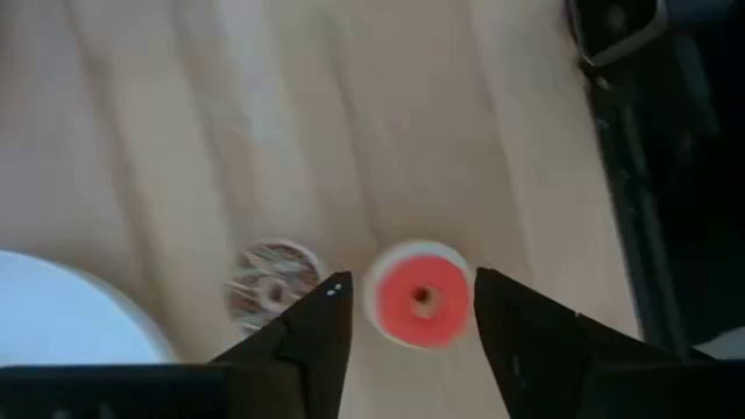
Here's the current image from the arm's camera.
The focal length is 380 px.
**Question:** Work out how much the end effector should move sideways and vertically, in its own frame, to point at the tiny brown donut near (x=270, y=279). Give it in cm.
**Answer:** It's 5.9 cm left and 3.3 cm down in the gripper's frame.

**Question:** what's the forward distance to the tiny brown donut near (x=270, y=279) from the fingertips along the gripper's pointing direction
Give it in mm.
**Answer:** 56 mm more.

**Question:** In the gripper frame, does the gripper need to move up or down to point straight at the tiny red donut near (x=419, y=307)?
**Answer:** To aim directly at the tiny red donut near (x=419, y=307), the end effector must shift, in its own frame, down.

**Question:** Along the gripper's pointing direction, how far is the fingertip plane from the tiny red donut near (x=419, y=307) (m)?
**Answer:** Estimated 0.048 m.

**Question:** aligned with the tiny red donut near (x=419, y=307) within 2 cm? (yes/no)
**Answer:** no

